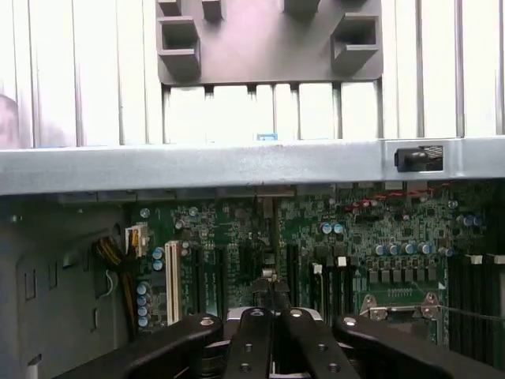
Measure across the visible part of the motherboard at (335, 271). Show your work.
Physical size: about 30.8 cm
Edges: (137, 273), (488, 271)
Apparent size = sqrt((488 - 137)^2 + (273 - 271)^2) = 351 px
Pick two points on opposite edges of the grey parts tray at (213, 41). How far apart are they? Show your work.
Physical size: about 18.1 cm
Edges: (157, 42), (381, 42)
Apparent size = 381 - 157 = 224 px
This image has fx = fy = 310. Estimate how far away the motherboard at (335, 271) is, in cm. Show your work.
Distance = focal length * physical size / apparent size = 310 * 30.8 / 351 = 27.2 cm
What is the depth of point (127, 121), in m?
0.286
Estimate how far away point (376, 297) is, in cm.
27.3
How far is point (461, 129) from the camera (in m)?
0.294
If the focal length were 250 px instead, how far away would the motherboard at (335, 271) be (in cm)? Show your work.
Distance = focal length * physical size / apparent size = 250 * 30.8 / 351 = 21.9 cm
